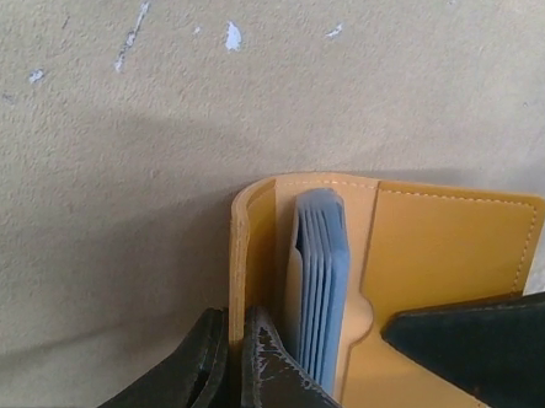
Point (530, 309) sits 0.17 metres from the camera.
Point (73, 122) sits 0.13 metres from the camera.
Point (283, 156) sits 0.17 metres from the camera.
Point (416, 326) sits 0.18 metres from the camera.
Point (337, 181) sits 0.17 metres from the camera.
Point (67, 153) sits 0.13 metres from the camera.
